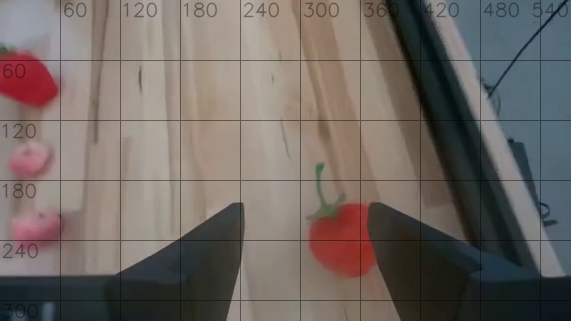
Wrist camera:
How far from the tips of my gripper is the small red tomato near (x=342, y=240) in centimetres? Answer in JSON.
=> {"result_cm": 4.8}
